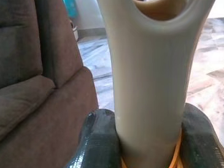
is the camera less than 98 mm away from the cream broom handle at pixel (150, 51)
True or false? true
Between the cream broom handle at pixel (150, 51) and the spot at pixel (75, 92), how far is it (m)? 0.916 m or so.
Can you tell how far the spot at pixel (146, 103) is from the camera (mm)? Depth: 64 mm.
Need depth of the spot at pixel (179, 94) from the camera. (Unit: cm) That's 6.5 cm.
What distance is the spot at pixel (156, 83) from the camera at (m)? Its depth is about 0.062 m.
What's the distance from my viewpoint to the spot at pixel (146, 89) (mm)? It's about 63 mm away.
